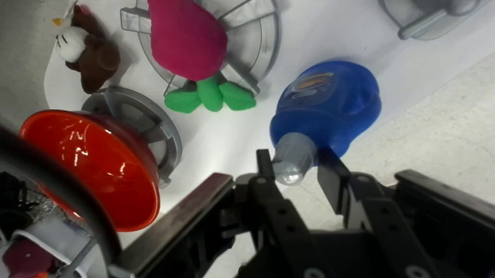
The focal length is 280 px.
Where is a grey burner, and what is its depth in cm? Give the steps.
Pixel: (117, 101)
Edge pixels: (101, 89), (178, 164)
Size in pixels = √((178 − 101)² + (164 − 89)²) = 107 px
Physical size ≈ 12.0 cm
Depth = focal length × physical size / size in pixels = 280 × 12.0 / 107 = 31.4 cm
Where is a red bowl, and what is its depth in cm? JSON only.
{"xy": [100, 150], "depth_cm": 34.6}
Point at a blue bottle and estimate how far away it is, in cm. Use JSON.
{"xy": [329, 106], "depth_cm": 17.8}
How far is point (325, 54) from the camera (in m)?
0.254
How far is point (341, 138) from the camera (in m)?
0.175
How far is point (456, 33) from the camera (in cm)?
22.1
